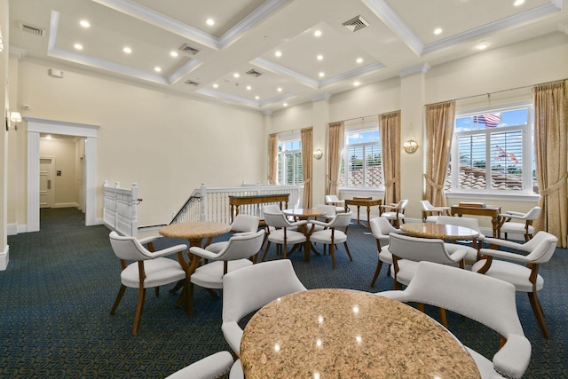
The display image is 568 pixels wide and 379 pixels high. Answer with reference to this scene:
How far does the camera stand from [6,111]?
4020mm

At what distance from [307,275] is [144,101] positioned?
7337 mm

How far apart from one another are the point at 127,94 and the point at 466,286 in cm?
893

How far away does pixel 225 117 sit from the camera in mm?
9891

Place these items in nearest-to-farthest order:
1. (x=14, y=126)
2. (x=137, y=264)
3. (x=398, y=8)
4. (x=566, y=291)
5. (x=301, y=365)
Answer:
(x=301, y=365), (x=137, y=264), (x=566, y=291), (x=398, y=8), (x=14, y=126)

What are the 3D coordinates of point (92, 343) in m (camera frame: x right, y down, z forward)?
(-1.58, 1.27, 2.17)

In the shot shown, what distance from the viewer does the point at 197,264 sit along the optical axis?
2633 mm

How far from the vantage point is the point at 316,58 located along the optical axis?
6.73 meters

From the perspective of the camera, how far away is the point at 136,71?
743 cm

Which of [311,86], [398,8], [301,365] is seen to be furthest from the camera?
[311,86]

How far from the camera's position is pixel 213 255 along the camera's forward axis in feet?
7.79

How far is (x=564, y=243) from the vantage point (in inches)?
197

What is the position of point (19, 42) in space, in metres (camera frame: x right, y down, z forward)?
(-5.66, -3.16, 5.65)

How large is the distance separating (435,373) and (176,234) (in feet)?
8.26

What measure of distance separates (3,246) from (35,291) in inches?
52.9

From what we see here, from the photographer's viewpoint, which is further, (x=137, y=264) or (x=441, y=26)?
(x=441, y=26)

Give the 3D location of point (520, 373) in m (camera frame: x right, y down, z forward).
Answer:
(0.85, 0.66, 0.94)

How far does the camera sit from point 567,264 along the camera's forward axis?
13.5 ft

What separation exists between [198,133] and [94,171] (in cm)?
331

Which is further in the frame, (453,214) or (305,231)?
(453,214)

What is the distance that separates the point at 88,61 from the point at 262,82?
455cm

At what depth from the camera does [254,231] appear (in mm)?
3512
